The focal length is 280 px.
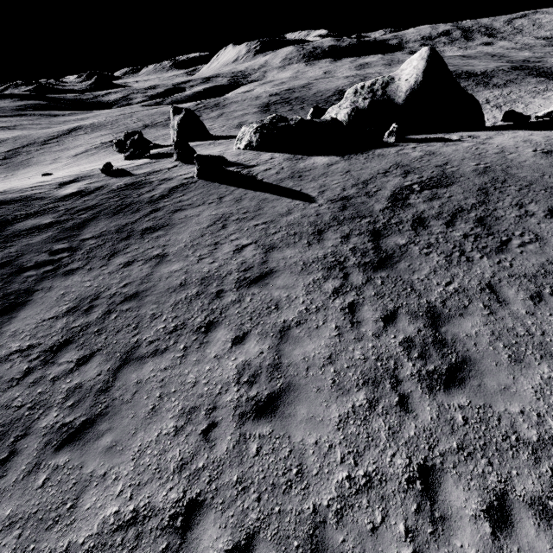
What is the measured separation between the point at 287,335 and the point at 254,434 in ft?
8.28

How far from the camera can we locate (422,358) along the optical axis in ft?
21.6

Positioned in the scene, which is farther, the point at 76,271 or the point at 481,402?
the point at 76,271

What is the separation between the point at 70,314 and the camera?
8.63 m

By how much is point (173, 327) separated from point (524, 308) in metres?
9.61

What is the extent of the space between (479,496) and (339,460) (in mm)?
2275

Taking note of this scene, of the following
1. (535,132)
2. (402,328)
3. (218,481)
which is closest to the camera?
(218,481)

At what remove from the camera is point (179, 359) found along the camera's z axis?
7.13 metres

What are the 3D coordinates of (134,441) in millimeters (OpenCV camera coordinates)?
(-2938, 3420, 5715)

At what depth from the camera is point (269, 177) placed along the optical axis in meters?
15.8

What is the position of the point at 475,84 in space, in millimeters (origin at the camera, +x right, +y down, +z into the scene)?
(42521, -41045, 59031)

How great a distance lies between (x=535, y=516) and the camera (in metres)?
4.32

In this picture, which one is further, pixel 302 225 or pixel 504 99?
pixel 504 99

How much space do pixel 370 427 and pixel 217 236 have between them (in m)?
8.63

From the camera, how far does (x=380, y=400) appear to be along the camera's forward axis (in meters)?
5.91

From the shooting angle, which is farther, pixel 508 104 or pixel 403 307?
pixel 508 104

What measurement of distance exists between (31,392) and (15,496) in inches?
90.8

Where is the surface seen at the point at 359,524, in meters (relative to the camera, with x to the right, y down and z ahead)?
(1.33, 3.98, 4.44)

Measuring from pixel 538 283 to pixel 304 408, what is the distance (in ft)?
25.4

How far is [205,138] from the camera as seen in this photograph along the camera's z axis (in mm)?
39188

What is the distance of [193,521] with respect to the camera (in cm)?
466

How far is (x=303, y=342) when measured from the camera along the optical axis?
7199 millimetres

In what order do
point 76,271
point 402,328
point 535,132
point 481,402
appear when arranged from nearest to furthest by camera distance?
point 481,402
point 402,328
point 76,271
point 535,132
